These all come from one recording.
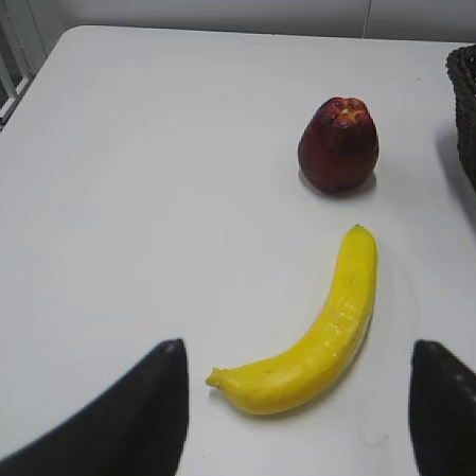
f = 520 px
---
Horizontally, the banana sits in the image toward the right.
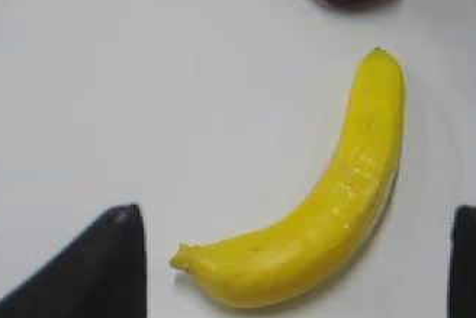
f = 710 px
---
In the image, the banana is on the right.
